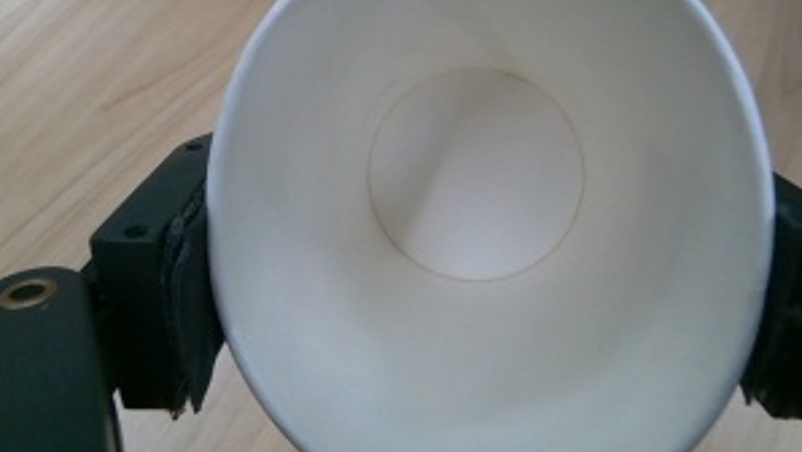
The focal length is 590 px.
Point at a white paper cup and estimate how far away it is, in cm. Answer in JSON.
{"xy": [491, 197], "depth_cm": 12.4}
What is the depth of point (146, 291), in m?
0.07
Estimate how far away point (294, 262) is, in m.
0.09
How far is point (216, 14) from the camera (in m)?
0.24
